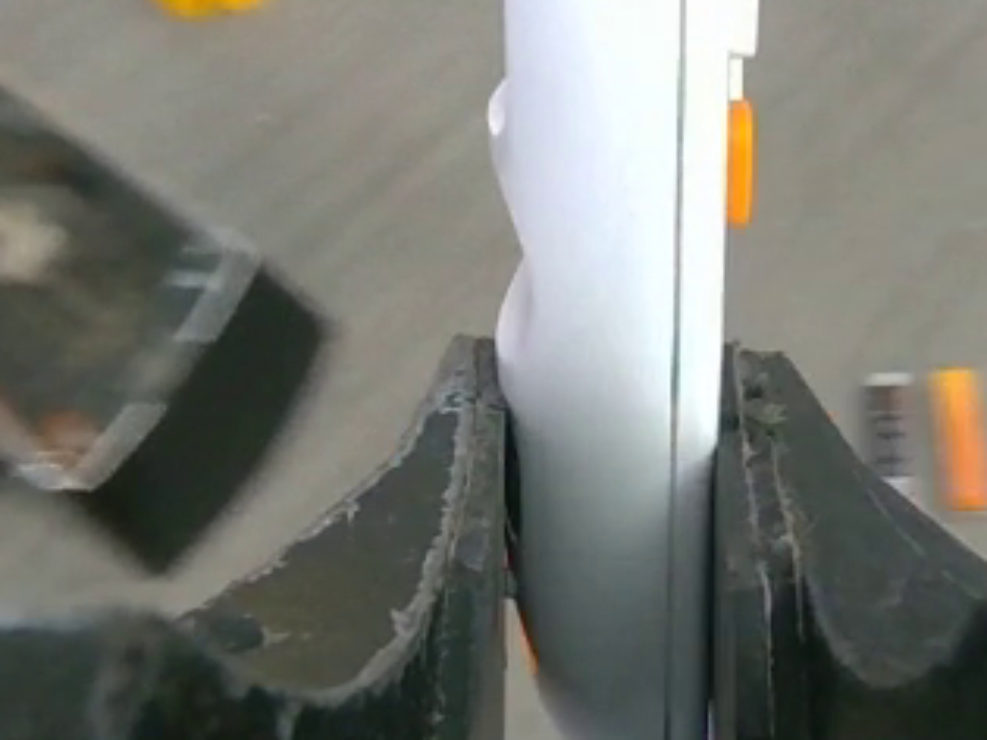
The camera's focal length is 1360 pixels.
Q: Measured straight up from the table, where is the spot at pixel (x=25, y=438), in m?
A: 0.081
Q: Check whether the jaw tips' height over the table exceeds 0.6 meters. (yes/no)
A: No.
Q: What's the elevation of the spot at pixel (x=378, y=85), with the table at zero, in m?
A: 0.000
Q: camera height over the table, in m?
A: 0.397
